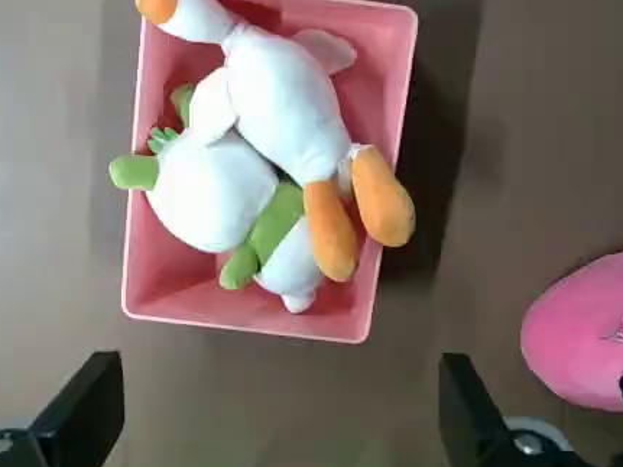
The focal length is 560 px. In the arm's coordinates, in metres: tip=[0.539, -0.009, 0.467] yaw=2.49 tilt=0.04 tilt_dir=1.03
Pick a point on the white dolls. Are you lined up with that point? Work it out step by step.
White dolls: at (272, 97)
Going straight down, the gripper lands at: (305, 164)
Gap right in the image ≈ -0.028 m
Gap up in the image ≈ 0.060 m
Image right, in the arm's axes = (cos(yaw), sin(yaw)) = (cos(2.49), sin(2.49)) = (-0.795, 0.606)
Image up, in the arm's axes = (-sin(yaw), cos(yaw)) = (-0.606, -0.795)
Move = gap right × image right + gap up × image up = -0.028 × (-0.795, 0.606) + 0.060 × (-0.606, -0.795) = (-0.014, -0.065) m
Target = tip + move = (0.539, -0.009) + (-0.014, -0.065) = (0.525, -0.074) m
Distance to move = √((-0.014)² + (-0.065)²) = 0.066 m
Lined up (within 0.02 m)? 0.066 ≥ 0.02, so no
